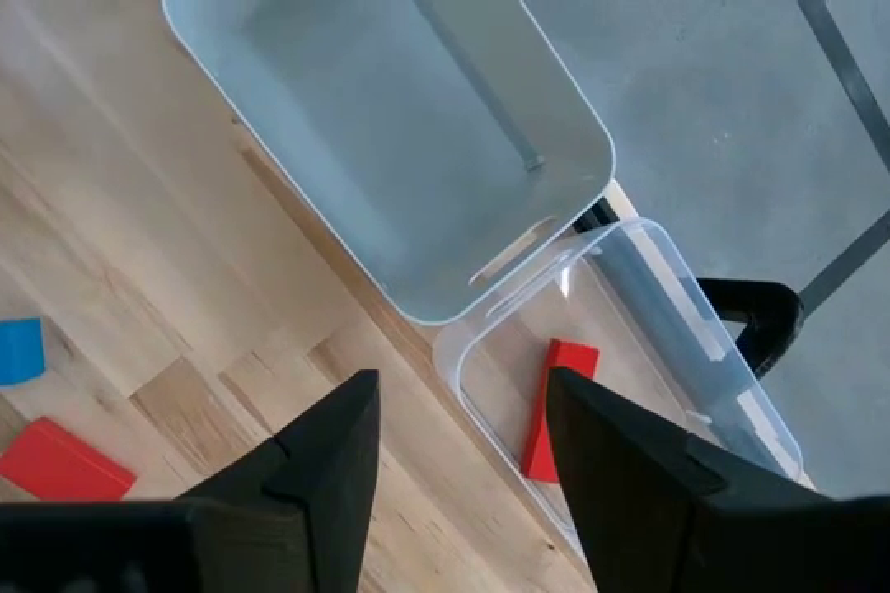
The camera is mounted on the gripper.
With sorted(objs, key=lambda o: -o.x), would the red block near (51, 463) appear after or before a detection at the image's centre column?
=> After.
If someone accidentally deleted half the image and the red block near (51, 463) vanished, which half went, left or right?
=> Left.
